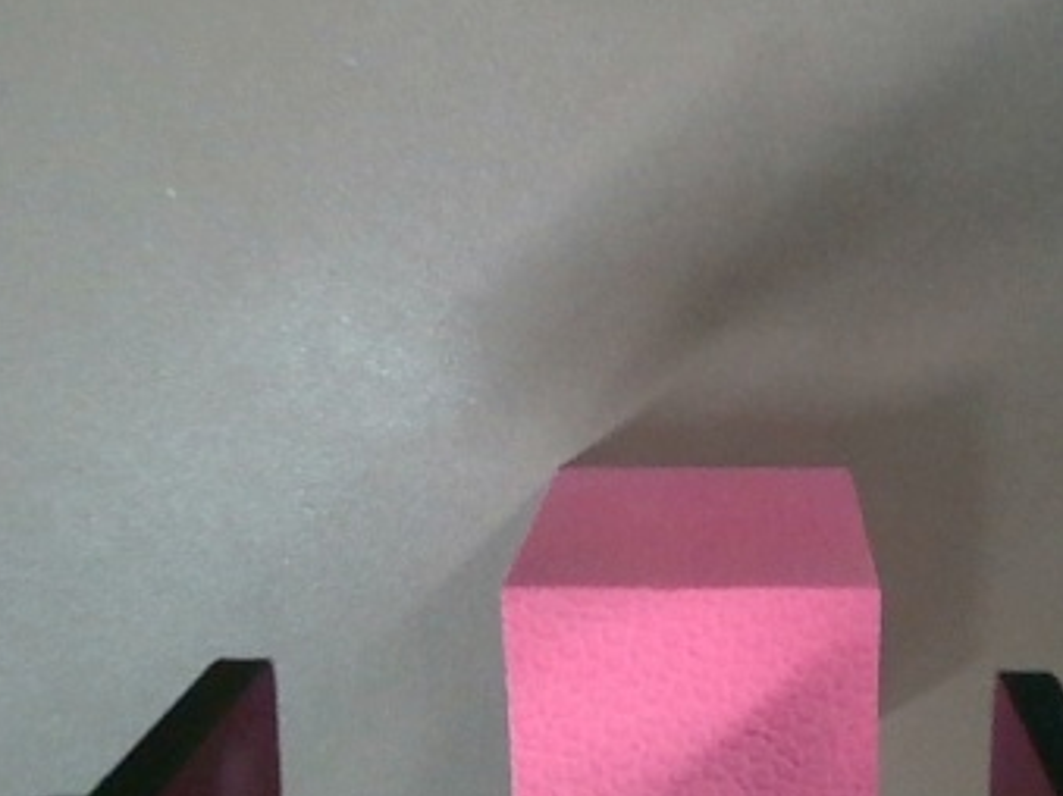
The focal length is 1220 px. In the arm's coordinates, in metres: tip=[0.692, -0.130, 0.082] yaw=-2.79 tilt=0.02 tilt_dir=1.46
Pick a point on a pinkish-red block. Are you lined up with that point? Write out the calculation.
Pinkish-red block: at (694, 703)
Where the gripper would land: (648, 651)
Offset right in the picture ≈ 0.007 m
Offset up in the picture ≈ -0.009 m
Picture right, in the arm's axes = (cos(yaw), sin(yaw)) = (cos(-2.79), sin(-2.79)) = (-0.939, -0.344)
Picture up, in the arm's axes = (-sin(yaw), cos(yaw)) = (0.344, -0.939)
Move = offset right × picture right + offset up × picture up = 0.007 × (-0.939, -0.344) + (-0.009) × (0.344, -0.939) = (-0.010, 0.006) m
Goal = tip + move = (0.692, -0.130) + (-0.010, 0.006) = (0.682, -0.124) m
Distance to move = √((-0.010)² + 0.006²) = 0.012 m
Lined up (within 0.02 m)? 0.012 < 0.02, so yes
